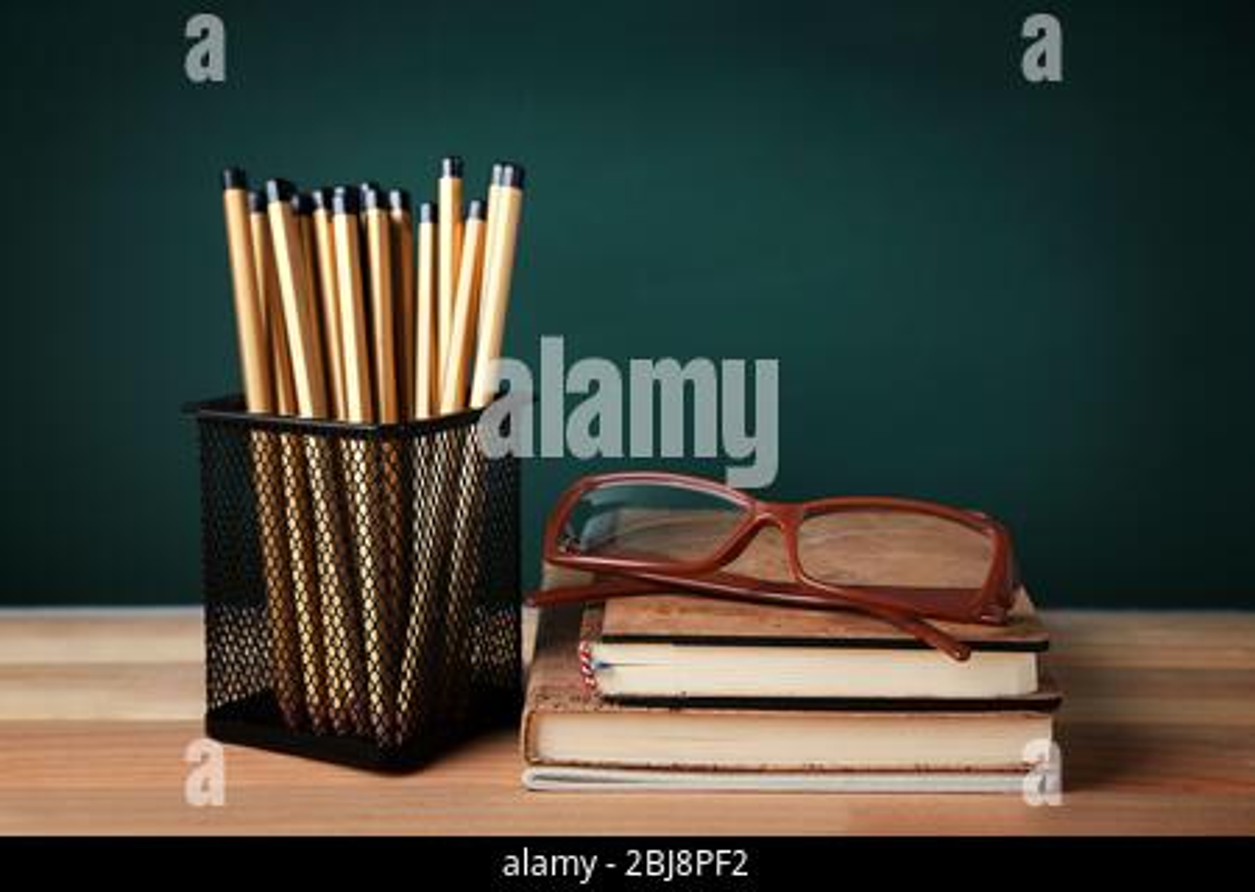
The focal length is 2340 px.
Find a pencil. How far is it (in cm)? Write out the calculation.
Pixel: (263, 441)
Opposite edges: (235, 174), (291, 726)
Span in the image = √((291 − 235)² + (726 − 174)²) = 555 px
Real span ≈ 16.7 cm
Depth = focal length × real span ÷ span in the image = 2340 × 16.7 ÷ 555 = 70.4 cm
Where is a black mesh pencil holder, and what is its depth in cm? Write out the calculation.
Pixel: (358, 583)
Opposite edges: (297, 419), (419, 762)
Span in the image = √((419 − 297)² + (762 − 419)²) = 364 px
Real span ≈ 11.0 cm
Depth = focal length × real span ÷ span in the image = 2340 × 11.0 ÷ 364 = 70.7 cm
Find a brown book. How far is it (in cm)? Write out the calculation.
Pixel: (751, 731)
Opposite edges: (528, 709), (1041, 742)
Span in the image = √((1041 − 528)² + (742 − 709)²) = 514 px
Real span ≈ 14.9 cm
Depth = focal length × real span ÷ span in the image = 2340 × 14.9 ÷ 514 = 67.8 cm
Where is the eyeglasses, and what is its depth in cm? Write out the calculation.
Pixel: (815, 550)
Opposite edges: (548, 528), (1016, 578)
Span in the image = √((1016 − 548)² + (578 − 528)²) = 471 px
Real span ≈ 15.0 cm
Depth = focal length × real span ÷ span in the image = 2340 × 15.0 ÷ 471 = 74.5 cm
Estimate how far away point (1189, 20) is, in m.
0.872
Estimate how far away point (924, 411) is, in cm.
90.4
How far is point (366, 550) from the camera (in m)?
0.692
